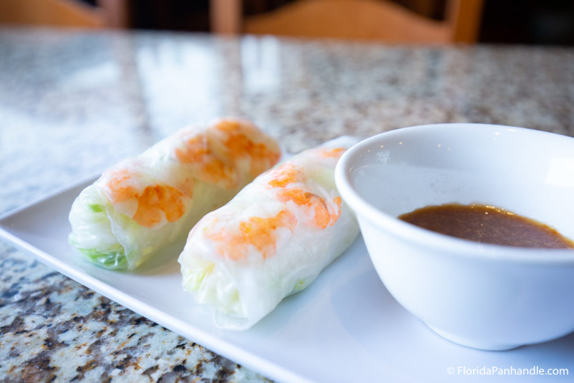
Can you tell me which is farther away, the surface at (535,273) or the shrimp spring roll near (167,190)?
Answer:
The shrimp spring roll near (167,190) is more distant.
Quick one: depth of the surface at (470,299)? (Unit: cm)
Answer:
About 21.8 cm.
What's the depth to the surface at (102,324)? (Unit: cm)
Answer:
The surface at (102,324) sits about 26.2 cm away.
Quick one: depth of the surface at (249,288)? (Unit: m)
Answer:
Depth: 0.246 m.
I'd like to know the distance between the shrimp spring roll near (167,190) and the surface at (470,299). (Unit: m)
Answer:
Around 0.140 m, point to point.
